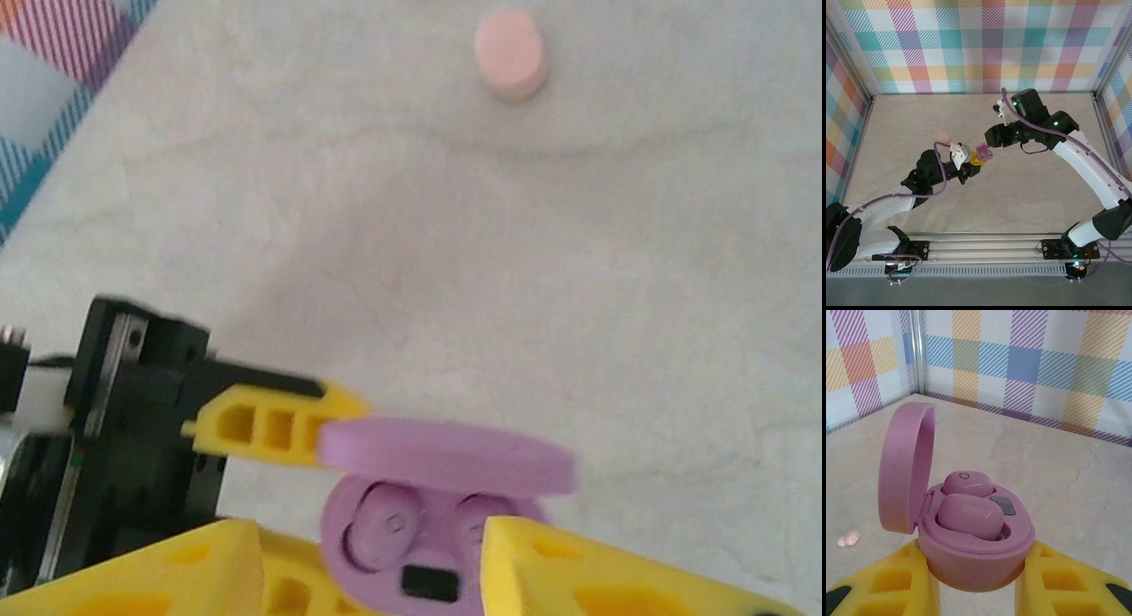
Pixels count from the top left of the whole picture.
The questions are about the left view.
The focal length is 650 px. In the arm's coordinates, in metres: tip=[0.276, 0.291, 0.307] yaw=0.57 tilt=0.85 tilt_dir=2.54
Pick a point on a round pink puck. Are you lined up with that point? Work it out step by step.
Round pink puck: pixel (511, 55)
Where the gripper would land if it went straight down: (588, 517)
Gap right in the image ≈ -0.013 m
Gap up in the image ≈ 0.282 m
Image right, in the arm's axes = (cos(yaw), sin(yaw)) = (cos(0.57), sin(0.57)) = (0.842, 0.540)
Image up, in the arm's axes = (-sin(yaw), cos(yaw)) = (-0.540, 0.842)
Move = gap right × image right + gap up × image up = -0.013 × (0.842, 0.540) + 0.282 × (-0.540, 0.842) = (-0.163, 0.230) m
Goal = tip + move = (0.276, 0.291) + (-0.163, 0.230) = (0.113, 0.521) m
Distance to move = √((-0.163)² + 0.230²) = 0.282 m
Lined up (within 0.02 m)? 0.282 ≥ 0.02, so no
